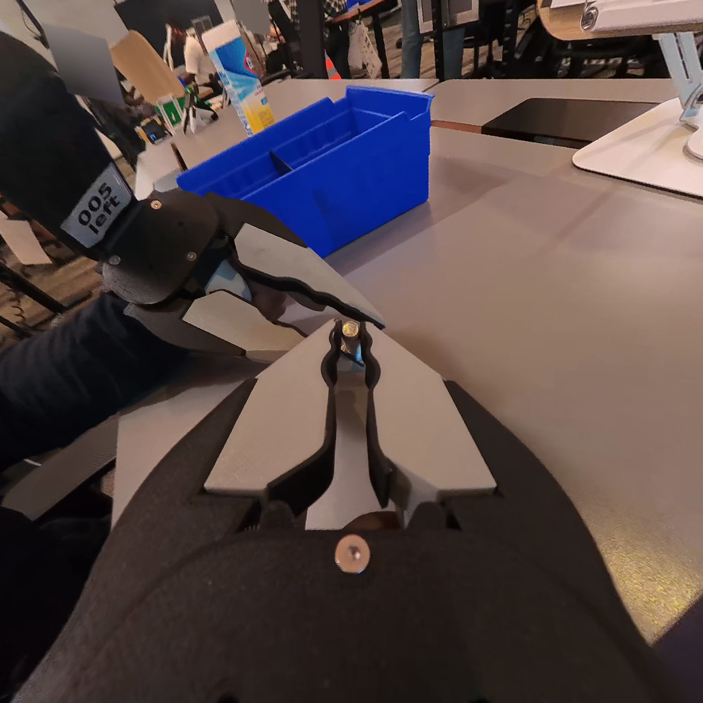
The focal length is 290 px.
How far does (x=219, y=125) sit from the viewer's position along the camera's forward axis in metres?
1.160

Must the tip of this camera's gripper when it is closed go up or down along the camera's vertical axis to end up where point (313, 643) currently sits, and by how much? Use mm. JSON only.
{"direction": "down", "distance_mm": 55}

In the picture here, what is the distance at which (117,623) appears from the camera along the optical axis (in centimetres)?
4.5

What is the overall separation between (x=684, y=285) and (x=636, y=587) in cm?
19.7

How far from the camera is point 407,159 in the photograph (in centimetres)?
31.7

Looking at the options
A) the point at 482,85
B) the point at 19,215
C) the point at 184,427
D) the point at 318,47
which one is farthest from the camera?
the point at 19,215

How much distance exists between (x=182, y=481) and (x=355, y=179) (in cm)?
32.1

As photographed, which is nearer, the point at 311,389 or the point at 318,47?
the point at 311,389

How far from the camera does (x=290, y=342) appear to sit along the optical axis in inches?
6.26

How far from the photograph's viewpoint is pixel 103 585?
4.9 centimetres

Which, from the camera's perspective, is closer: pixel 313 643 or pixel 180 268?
pixel 313 643

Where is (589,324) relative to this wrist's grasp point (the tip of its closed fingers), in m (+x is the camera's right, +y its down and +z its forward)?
(0.168, -0.004, 0.055)

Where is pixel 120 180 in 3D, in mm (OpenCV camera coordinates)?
(-119, -88, 152)

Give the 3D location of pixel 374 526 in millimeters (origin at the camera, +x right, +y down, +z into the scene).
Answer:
(13, 99, 166)

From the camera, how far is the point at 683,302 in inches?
7.72

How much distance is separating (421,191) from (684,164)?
0.772 ft

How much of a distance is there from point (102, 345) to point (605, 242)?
45.1 centimetres

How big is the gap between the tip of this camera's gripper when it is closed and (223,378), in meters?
0.188

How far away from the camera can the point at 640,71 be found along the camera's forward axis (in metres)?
1.716

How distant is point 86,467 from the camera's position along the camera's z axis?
42.9 cm

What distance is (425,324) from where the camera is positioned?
252 millimetres

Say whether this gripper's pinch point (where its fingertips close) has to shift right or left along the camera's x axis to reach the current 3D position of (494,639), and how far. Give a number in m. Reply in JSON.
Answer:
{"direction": "right", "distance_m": 0.020}

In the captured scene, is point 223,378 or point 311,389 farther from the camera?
point 223,378

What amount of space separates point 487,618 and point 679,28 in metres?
0.358

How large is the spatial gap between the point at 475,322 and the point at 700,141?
0.282 metres

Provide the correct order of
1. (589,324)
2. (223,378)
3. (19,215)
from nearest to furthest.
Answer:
(589,324)
(223,378)
(19,215)

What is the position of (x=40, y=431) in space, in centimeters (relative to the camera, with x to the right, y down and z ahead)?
(-32.0, 8.3, 30.4)
